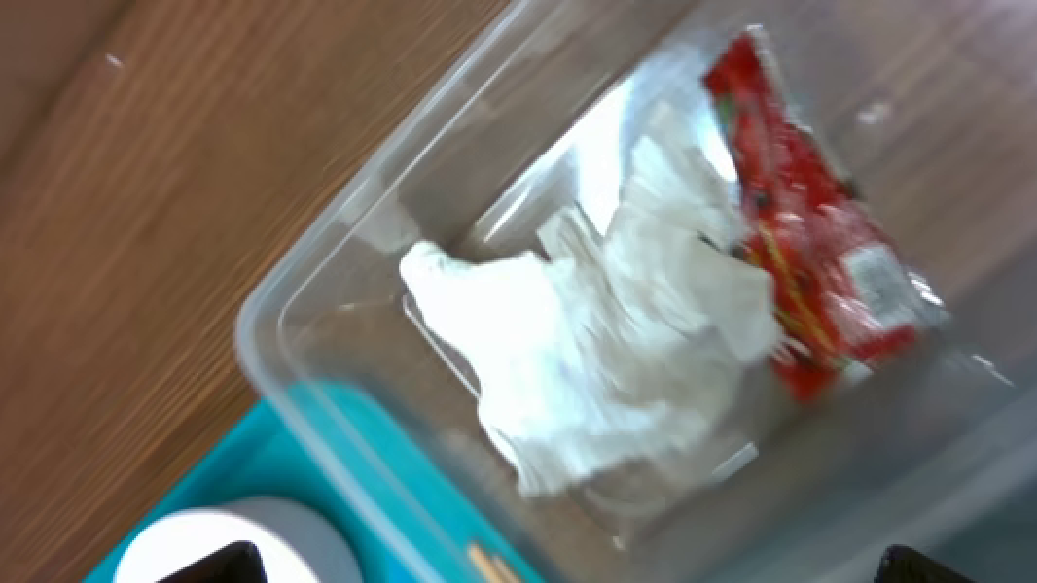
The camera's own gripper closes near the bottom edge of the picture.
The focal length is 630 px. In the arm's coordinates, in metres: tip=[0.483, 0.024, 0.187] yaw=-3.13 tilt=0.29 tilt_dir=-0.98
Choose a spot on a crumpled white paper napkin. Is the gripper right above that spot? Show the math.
Crumpled white paper napkin: pixel (611, 350)
Where the gripper would land: (633, 358)
Offset right in the picture: about -0.008 m
Offset up in the picture: about 0.003 m
Picture right, in the arm's axes = (cos(yaw), sin(yaw)) = (cos(-3.13), sin(-3.13)) = (-1.000, -0.012)
Picture up, in the arm's axes = (-sin(yaw), cos(yaw)) = (0.012, -1.000)
Move = offset right * picture right + offset up * picture up = -0.008 * (-1.000, -0.012) + 0.003 * (0.012, -1.000) = (0.008, -0.003) m
Goal = tip + move = (0.483, 0.024) + (0.008, -0.003) = (0.491, 0.021) m
Length of the move = sqrt(0.008^2 + (-0.003)^2) = 0.009 m
Lined up (within 0.02 m)? 0.009 < 0.02, so yes
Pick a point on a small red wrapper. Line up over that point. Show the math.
Small red wrapper: pixel (806, 234)
Where the gripper would land: (633, 358)
Offset right in the picture: about 0.064 m
Offset up in the picture: about 0.050 m
Picture right, in the arm's axes = (cos(yaw), sin(yaw)) = (cos(-3.13), sin(-3.13)) = (-1.000, -0.012)
Picture up, in the arm's axes = (-sin(yaw), cos(yaw)) = (0.012, -1.000)
Move = offset right * picture right + offset up * picture up = 0.064 * (-1.000, -0.012) + 0.050 * (0.012, -1.000) = (-0.063, -0.051) m
Goal = tip + move = (0.483, 0.024) + (-0.063, -0.051) = (0.420, -0.027) m
Length of the move = sqrt((-0.063)^2 + (-0.051)^2) = 0.081 m
Already lined up (within 0.02 m)? 0.081 >= 0.02, so no
